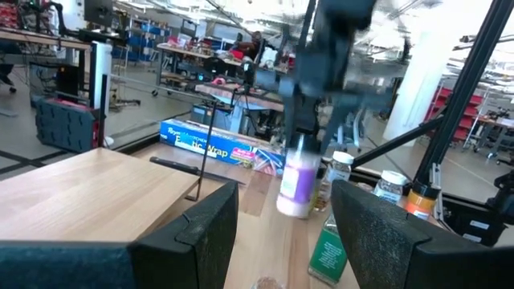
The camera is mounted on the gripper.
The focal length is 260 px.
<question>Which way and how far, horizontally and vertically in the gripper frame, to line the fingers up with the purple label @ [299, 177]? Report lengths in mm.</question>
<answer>It's 42 mm to the right and 100 mm down.</answer>
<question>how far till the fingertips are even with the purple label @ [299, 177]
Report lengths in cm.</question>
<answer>I'd say 21.2 cm.</answer>
